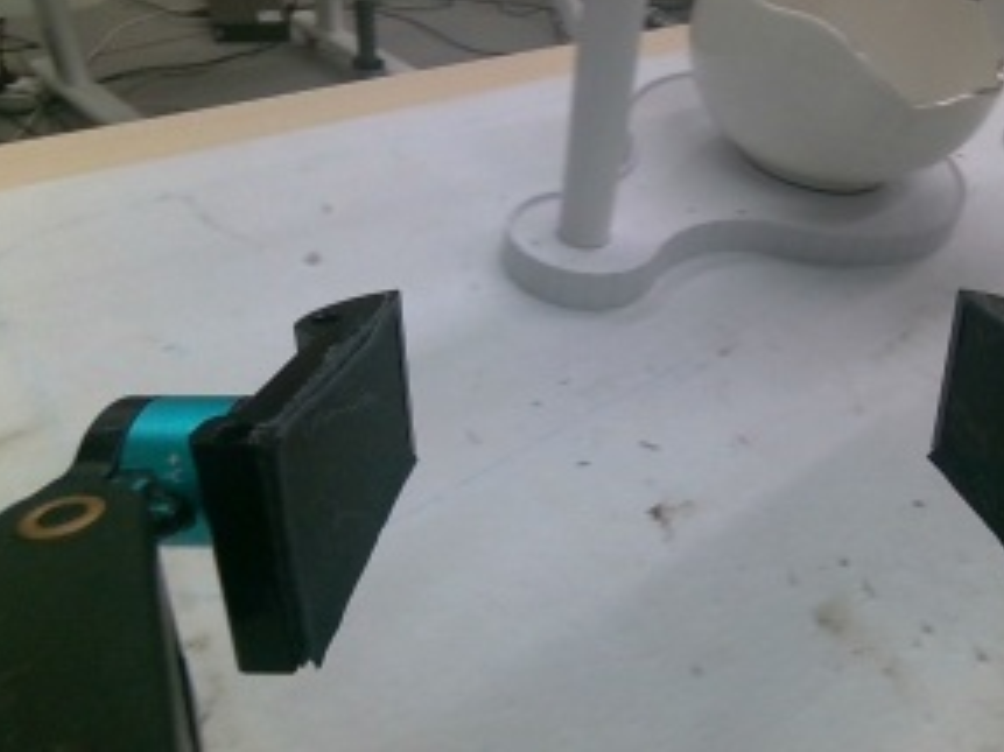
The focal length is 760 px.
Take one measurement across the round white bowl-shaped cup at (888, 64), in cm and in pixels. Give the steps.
True span: about 12.8 cm
Opposite edges: (695, 26), (1000, 87)
Span in pixels = sqrt((1000 - 695)^2 + (87 - 26)^2) = 311 px
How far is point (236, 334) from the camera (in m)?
0.24
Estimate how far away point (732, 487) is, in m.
0.22
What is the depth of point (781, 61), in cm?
28.5
